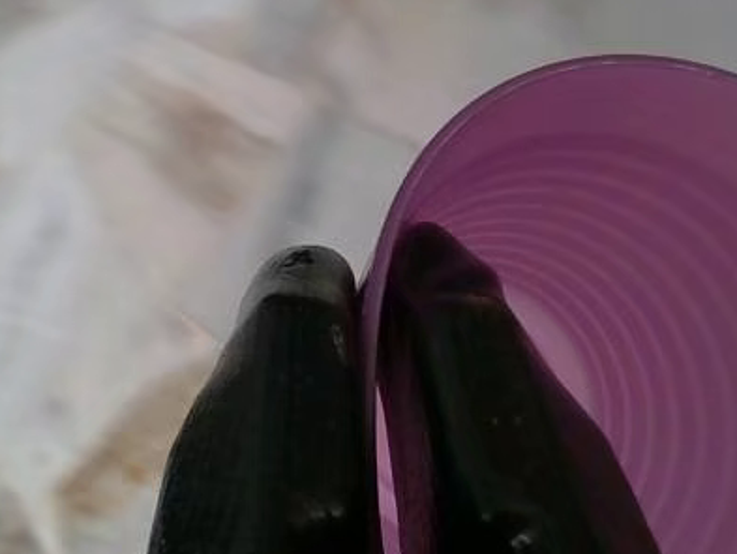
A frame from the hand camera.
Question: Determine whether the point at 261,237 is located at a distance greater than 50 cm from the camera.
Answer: yes

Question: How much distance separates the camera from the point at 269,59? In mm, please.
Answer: 1015 mm

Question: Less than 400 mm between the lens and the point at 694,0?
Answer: no

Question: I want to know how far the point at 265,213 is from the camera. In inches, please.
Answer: 36.7 in

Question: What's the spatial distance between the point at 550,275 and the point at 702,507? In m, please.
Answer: 0.046 m

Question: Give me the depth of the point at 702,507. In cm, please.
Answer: 13.3 cm

